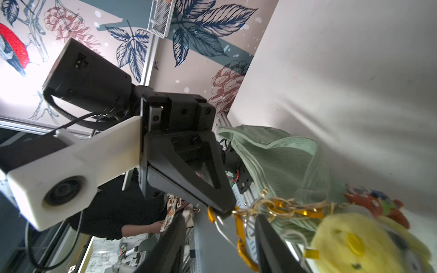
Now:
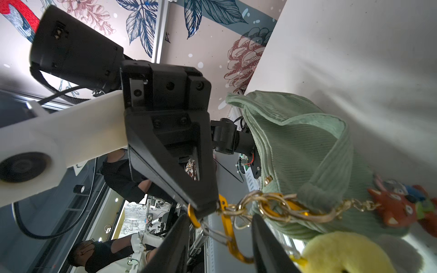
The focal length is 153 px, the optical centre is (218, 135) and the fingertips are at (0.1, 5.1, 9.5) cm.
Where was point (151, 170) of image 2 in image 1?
[173, 185]
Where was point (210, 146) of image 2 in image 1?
[220, 161]
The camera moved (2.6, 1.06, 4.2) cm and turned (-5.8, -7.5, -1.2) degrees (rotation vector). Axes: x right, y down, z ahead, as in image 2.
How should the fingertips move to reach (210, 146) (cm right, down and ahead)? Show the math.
Same point in image 1: (220, 161)
Lens distortion: small
Corrected for the turn = (220, 161) rotated by (5.8, 7.5, 1.2) degrees = (240, 146)
Parallax in x = 240 - 210 = 30 px
Pixels from centre = 240 - 218 = 22 px
Depth = (focal length · move right - pixels from centre · move ahead) / parallax = (153 · 2.6 - 22 · 4.2) / 30 = (397.8 - 92.4) / 30 = 305.4 / 30 = 10.2 cm
Right of the camera = (x - centre x) · depth / focal length = (210 - 218) · 10.2 / 153 = -0.5 cm
Down from the camera = (y - centre y) · depth / focal length = (146 - 135) · 10.2 / 153 = 0.7 cm
From the fingertips = (right, down, depth) - fingertips = (-0.5, 0.7, 10.2) - (0.1, 5.1, 9.5) = (-0.6, -4.4, 0.7) cm
Between the fingers? no
